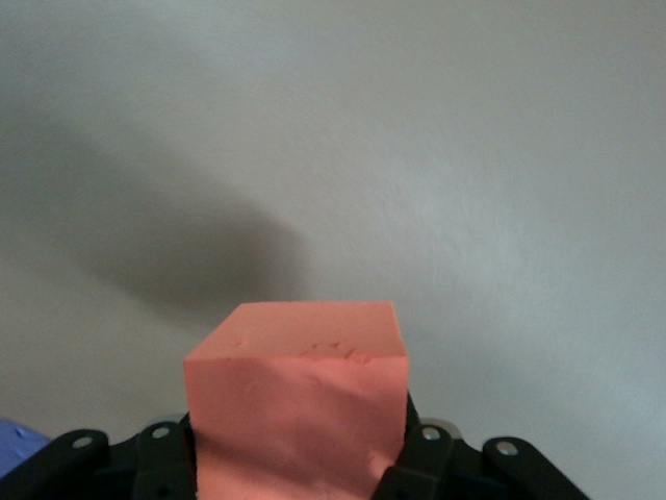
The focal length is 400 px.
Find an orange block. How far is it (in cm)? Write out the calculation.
Position in the image: (297, 384)
Edges: (187, 401), (406, 401)
Size in the image = 406 − 187 = 219 px
Actual size ≈ 6.0 cm
Distance from the camera = focal length × actual size ÷ size in the image = 400 × 6.0 ÷ 219 = 11.0 cm
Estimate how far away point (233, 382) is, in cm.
10.7
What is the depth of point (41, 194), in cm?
21.4
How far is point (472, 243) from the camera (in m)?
0.248
